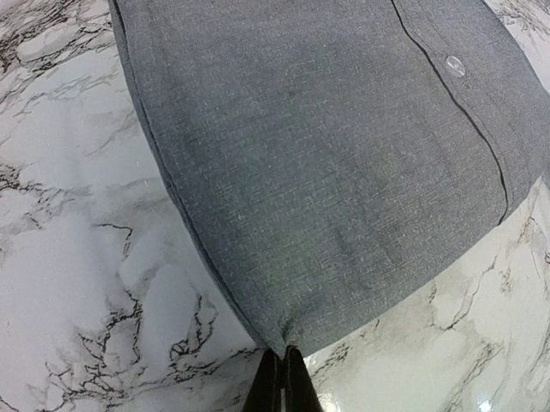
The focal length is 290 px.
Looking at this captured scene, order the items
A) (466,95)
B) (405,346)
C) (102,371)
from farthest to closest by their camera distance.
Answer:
(466,95)
(405,346)
(102,371)

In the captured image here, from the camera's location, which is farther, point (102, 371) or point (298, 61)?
point (298, 61)

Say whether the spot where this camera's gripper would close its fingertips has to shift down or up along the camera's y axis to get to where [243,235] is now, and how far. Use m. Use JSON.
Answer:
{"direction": "up", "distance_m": 0.045}

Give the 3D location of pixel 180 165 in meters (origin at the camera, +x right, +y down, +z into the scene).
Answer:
(-0.037, -0.017, 0.102)

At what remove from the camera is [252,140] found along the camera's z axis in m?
0.106

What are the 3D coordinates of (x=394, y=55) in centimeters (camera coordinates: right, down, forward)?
(5.8, -7.9, 12.5)

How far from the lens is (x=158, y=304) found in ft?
0.311

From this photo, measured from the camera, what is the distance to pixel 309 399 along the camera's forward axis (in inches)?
2.44

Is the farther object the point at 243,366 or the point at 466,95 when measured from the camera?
the point at 466,95

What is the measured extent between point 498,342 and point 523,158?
4.37 inches

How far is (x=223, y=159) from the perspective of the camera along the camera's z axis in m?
0.103

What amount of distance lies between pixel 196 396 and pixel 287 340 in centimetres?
4.2

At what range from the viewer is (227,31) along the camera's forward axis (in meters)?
0.111

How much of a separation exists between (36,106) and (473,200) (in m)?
0.212

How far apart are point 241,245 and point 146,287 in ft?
0.127

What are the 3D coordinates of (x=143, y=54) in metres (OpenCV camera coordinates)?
(-0.060, -0.069, 0.105)

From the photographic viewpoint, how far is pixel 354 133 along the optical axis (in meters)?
0.113

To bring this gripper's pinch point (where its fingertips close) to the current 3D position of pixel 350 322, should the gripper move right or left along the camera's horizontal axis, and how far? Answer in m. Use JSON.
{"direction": "right", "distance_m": 0.026}

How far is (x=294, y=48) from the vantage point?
0.115m

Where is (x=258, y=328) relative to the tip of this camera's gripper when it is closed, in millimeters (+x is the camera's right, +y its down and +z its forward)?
(-9, -11, 6)

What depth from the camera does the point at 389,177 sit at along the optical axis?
113 mm

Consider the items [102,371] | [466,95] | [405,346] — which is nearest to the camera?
[102,371]

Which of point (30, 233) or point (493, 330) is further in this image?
point (493, 330)

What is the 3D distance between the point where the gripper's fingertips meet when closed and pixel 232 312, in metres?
0.026

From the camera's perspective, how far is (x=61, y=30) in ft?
0.334

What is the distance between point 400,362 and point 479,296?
0.057 meters

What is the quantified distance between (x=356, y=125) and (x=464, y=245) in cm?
7.9
